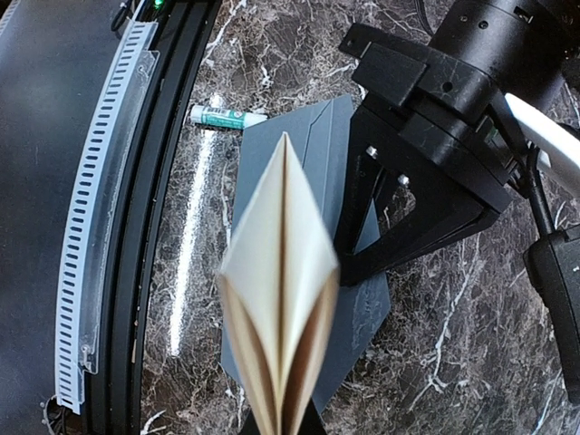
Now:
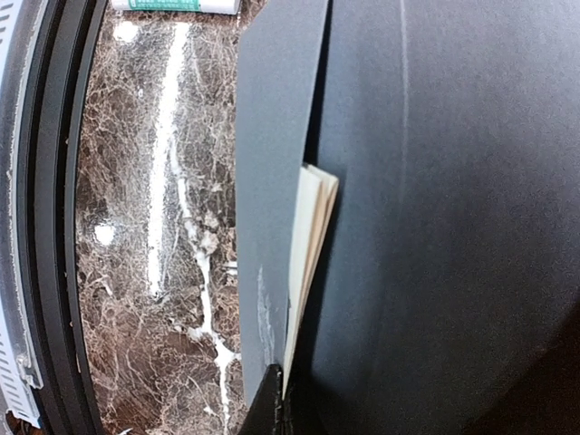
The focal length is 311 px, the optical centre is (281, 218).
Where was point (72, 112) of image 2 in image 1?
[160, 182]
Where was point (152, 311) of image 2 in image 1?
[200, 312]
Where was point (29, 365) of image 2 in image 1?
[92, 352]
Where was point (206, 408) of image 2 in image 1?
[227, 390]
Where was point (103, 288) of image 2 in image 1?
[168, 295]
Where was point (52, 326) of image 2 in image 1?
[120, 322]
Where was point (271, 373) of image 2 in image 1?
on the gripper
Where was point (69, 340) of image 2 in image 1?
[131, 334]
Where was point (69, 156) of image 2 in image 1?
[156, 209]
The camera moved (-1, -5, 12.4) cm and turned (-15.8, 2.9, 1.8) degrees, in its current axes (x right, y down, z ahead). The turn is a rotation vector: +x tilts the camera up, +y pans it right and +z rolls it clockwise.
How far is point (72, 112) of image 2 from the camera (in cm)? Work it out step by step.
Match in image 1: (160, 182)
Lens distortion: too large to triangulate
Depth by eye ≈ 16.8 cm
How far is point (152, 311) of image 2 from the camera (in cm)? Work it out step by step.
Match in image 1: (200, 312)
Lens distortion: too large to triangulate
Depth by eye ≈ 19.3 cm
